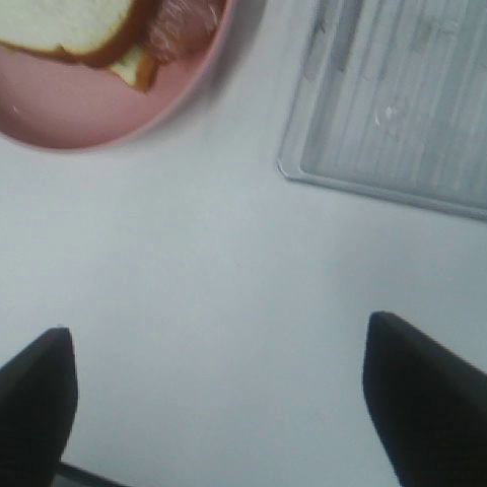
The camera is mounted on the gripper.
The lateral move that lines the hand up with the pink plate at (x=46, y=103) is 0.104 meters to the left.
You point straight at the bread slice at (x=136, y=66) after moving 0.039 meters to the left and 0.053 meters up.
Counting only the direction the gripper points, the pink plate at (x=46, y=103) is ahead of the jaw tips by 0.248 meters.
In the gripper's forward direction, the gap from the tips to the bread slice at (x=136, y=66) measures 0.213 meters.
